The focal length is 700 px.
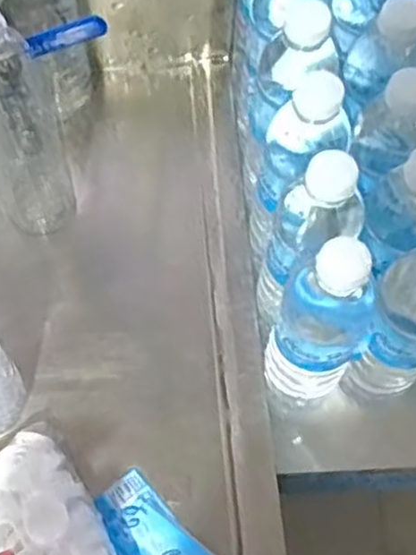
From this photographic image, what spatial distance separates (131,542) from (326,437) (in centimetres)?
18.4

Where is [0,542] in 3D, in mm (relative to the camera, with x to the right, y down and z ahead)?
(-148, 189, 472)

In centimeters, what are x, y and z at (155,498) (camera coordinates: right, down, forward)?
(-4.0, 16.7, 51.2)

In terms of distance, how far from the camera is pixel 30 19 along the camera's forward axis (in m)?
0.574

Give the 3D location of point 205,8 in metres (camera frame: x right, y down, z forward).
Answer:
(-0.004, -0.228, 0.658)

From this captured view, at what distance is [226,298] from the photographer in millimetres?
592

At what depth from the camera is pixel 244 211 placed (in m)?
0.627

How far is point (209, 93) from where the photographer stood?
685 mm

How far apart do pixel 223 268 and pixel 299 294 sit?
0.420ft

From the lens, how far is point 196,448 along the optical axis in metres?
0.536

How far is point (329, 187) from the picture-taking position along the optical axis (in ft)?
1.503

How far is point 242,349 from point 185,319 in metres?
0.054

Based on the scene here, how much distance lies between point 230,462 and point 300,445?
2.77 inches

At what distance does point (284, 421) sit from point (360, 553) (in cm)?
87.9

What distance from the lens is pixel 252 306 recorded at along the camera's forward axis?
58.6 centimetres

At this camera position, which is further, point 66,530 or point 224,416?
point 224,416

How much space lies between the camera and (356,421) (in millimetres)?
586

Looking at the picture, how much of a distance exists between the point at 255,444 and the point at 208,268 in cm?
15.8

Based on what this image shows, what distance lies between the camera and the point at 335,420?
58.2cm
